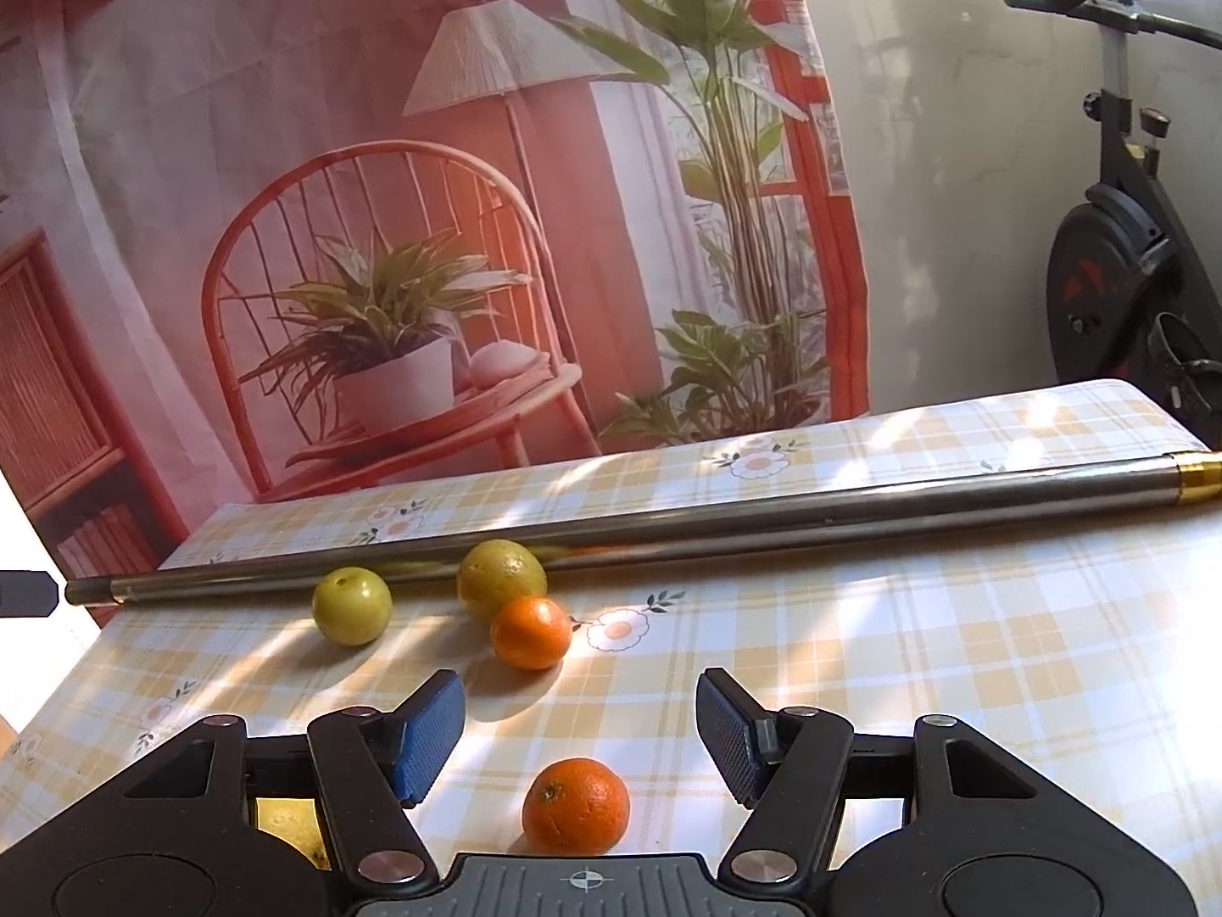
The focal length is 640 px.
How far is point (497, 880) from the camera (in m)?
0.054
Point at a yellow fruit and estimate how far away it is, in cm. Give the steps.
Position in the image: (351, 604)
Opposite edges: (352, 567), (352, 645)
Span in pixels = 645 - 567 = 78 px
Physical span: about 4.5 cm
Depth = focal length * physical span / span in pixels = 640 * 4.5 / 78 = 36.9 cm
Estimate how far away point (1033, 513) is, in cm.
26.6
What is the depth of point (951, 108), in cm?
89.9
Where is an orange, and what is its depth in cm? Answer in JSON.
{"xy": [577, 807], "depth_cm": 20.0}
